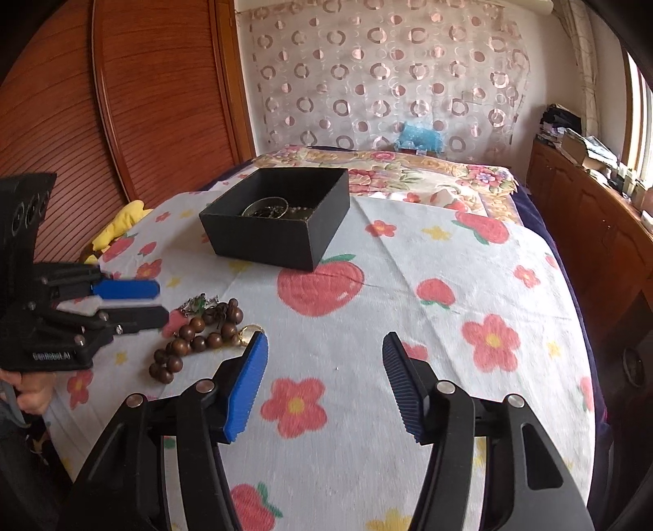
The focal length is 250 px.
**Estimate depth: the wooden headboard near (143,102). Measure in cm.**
61.5 cm

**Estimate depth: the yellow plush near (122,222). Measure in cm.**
52.1 cm

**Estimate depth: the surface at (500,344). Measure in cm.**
15.8 cm

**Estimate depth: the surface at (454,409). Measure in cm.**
6.2 cm

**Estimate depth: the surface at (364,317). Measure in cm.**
19.5 cm

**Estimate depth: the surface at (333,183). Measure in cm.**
29.0 cm

